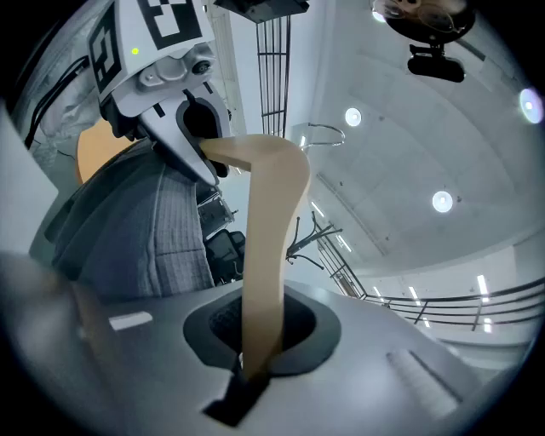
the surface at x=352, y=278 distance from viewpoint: 14.2 ft.
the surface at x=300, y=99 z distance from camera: 10.7 ft.
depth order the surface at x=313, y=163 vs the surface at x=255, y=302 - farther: The surface at x=313, y=163.
